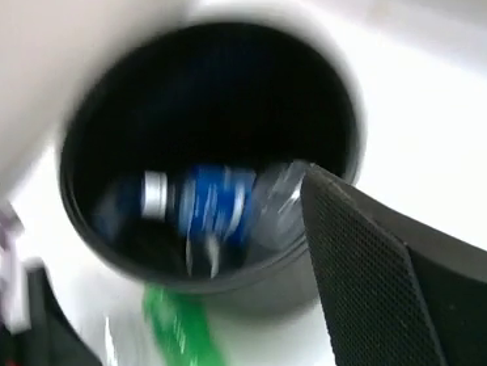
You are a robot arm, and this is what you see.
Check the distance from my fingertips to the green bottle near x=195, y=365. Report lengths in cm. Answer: 42.5 cm.
